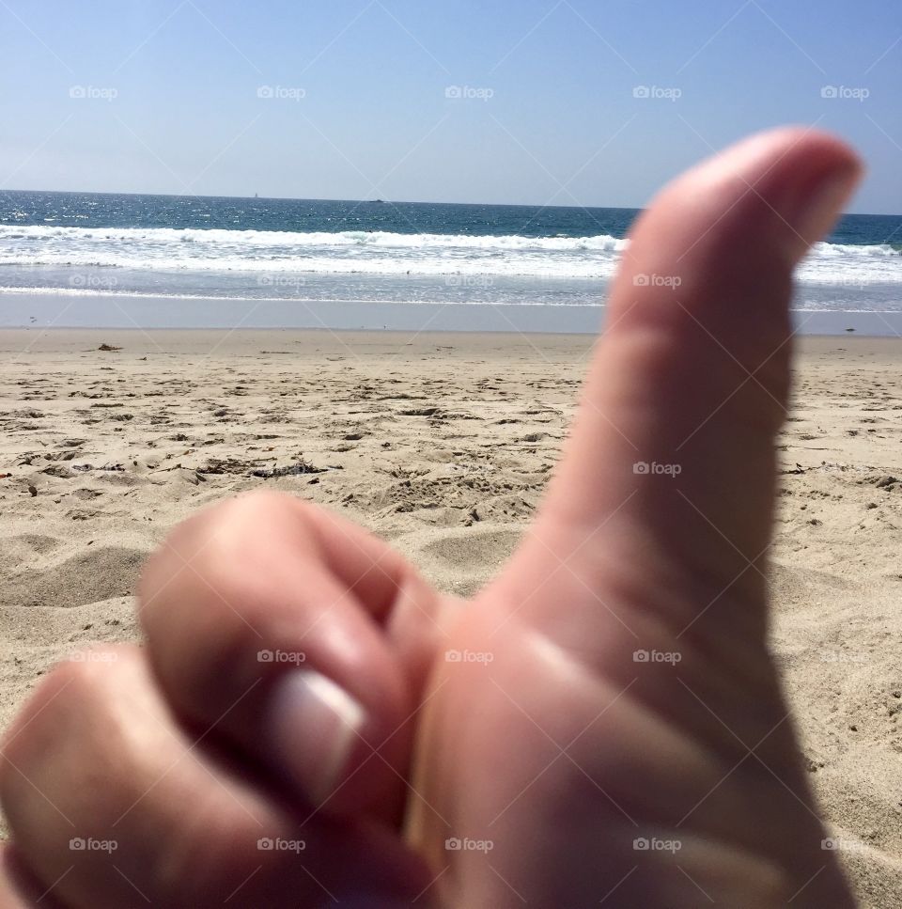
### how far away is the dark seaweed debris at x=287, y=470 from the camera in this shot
4.36 m

